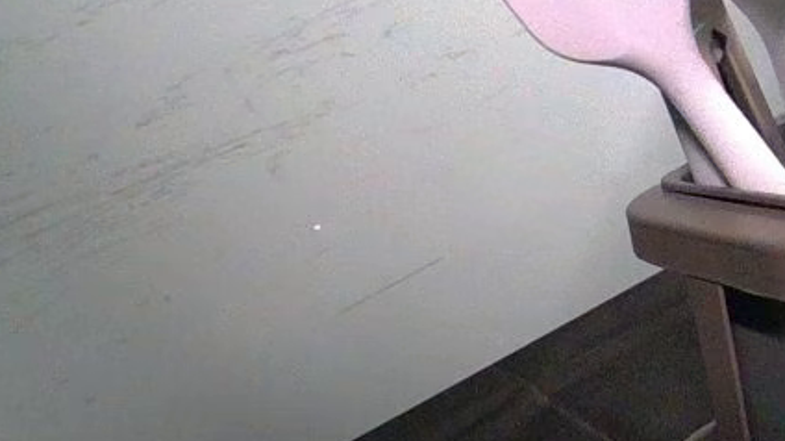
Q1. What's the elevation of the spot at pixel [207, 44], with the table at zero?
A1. Relative to the table, the height of the spot at pixel [207, 44] is 0.282 m.

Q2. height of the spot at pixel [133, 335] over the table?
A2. Relative to the table, the height of the spot at pixel [133, 335] is 0.077 m.

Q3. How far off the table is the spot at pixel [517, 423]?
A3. The spot at pixel [517, 423] is 0.000 m above the table.

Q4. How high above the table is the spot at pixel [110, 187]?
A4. Relative to the table, the height of the spot at pixel [110, 187] is 0.204 m.

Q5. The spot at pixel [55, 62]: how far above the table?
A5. Relative to the table, the height of the spot at pixel [55, 62] is 0.309 m.

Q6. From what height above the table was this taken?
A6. The camera is 0.375 m above the table.

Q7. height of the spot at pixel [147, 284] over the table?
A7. The spot at pixel [147, 284] is 0.114 m above the table.

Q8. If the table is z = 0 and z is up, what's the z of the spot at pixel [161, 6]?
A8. Measured up from the table, the spot at pixel [161, 6] is at 0.321 m.

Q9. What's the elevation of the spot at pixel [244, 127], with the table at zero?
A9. The spot at pixel [244, 127] is 0.207 m above the table.

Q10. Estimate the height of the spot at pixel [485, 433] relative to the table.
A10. Relative to the table, the height of the spot at pixel [485, 433] is 0.000 m.

